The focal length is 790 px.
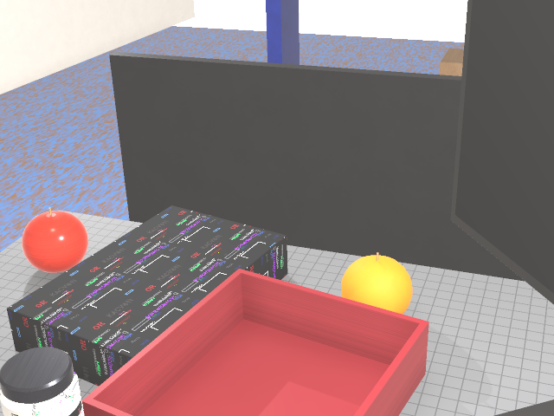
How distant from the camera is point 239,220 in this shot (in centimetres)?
134.5

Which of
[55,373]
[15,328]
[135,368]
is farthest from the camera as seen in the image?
[15,328]

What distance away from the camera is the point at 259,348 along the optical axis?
0.859m

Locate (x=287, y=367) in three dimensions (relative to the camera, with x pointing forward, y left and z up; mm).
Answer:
(828, -11, -168)

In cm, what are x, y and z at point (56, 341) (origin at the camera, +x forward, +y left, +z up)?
(82.0, 23.0, -14.0)

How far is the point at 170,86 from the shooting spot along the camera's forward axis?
1279mm

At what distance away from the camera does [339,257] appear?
103.9 centimetres

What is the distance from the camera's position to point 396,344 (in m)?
0.812

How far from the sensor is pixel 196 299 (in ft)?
2.793

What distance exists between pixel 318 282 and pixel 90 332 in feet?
1.004

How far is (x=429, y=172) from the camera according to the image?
1.187 meters

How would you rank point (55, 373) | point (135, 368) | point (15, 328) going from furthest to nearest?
point (15, 328) → point (135, 368) → point (55, 373)

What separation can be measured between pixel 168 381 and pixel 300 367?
13.9 centimetres

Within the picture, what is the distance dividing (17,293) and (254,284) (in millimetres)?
315

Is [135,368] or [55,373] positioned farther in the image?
[135,368]

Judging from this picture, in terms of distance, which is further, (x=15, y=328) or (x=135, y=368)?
(x=15, y=328)

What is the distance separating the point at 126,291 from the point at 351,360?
25.7 centimetres

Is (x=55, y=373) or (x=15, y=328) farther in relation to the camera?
(x=15, y=328)

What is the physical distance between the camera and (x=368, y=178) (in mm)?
1227

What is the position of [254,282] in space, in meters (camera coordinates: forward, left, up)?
(0.879, 0.025, -0.083)

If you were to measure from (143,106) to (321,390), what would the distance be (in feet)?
2.245

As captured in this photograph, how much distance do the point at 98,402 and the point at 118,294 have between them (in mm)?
191

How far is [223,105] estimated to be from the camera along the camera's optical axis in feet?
4.135
